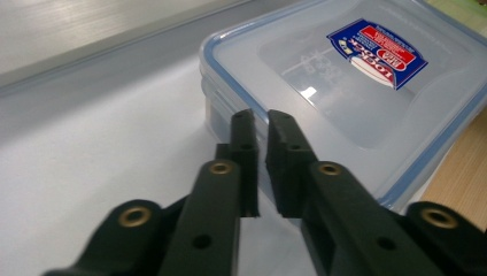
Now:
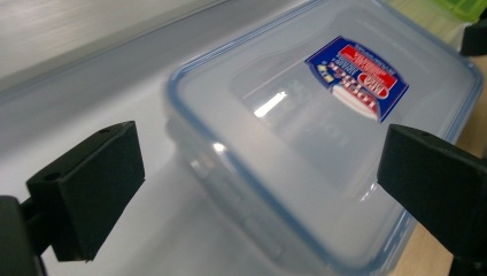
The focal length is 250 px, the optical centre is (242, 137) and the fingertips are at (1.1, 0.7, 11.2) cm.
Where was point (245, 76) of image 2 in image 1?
[272, 45]
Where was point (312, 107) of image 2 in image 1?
[331, 73]
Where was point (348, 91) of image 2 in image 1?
[366, 62]
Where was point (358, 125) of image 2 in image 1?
[374, 90]
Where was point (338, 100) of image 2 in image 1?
[356, 69]
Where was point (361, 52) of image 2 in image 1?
[381, 32]
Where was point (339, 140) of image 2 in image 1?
[355, 100]
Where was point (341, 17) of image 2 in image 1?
[364, 4]
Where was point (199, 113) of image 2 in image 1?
[231, 71]
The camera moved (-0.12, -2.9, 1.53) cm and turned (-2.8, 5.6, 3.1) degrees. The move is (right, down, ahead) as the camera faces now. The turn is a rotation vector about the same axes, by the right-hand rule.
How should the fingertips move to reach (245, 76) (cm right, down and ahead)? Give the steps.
Same point in image 1: (272, 45)
Lens distortion: small
Without the rotation = (272, 45) rotated by (2.8, -5.6, -3.1) degrees = (242, 31)
Parallax in y = 31 - 76 = -45 px
Pixels from centre = 31 - 137 = -106 px
Depth = (focal length * move down - pixels from centre * move ahead) / parallax = (250 * (-2.9) - (-106) * 1.53) / (-45) = (-725 - (-162.18)) / (-45) = -562.82 / (-45) = 12.5 cm
Right of the camera = (x - centre x) * depth / focal length = (245 - 242) * 12.5 / 250 = 0.1 cm
Down from the camera = (y - centre y) * depth / focal length = (76 - 137) * 12.5 / 250 = -3.0 cm
From the fingertips = (right, down, depth) - fingertips = (0.1, -3.0, 12.5) - (1.1, 0.7, 11.2) = (-1.0, -3.7, 1.3) cm
Between the fingers? no
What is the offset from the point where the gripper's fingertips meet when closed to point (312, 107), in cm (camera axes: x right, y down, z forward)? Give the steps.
Same point in image 1: (331, 73)
Lens distortion: small
Without the rotation = (331, 73) rotated by (2.8, -5.6, -3.1) degrees = (302, 58)
Parallax in y = 58 - 107 = -49 px
Pixels from centre = 58 - 137 = -79 px
Depth = (focal length * move down - pixels from centre * move ahead) / parallax = (250 * (-2.9) - (-79) * 1.53) / (-49) = (-725 - (-120.87)) / (-49) = -604.13 / (-49) = 12.3 cm
Right of the camera = (x - centre x) * depth / focal length = (312 - 242) * 12.3 / 250 = 3.4 cm
Down from the camera = (y - centre y) * depth / focal length = (107 - 137) * 12.3 / 250 = -1.5 cm
From the fingertips = (right, down, depth) - fingertips = (3.4, -1.5, 12.3) - (1.1, 0.7, 11.2) = (2.3, -2.2, 1.1) cm
Between the fingers? no
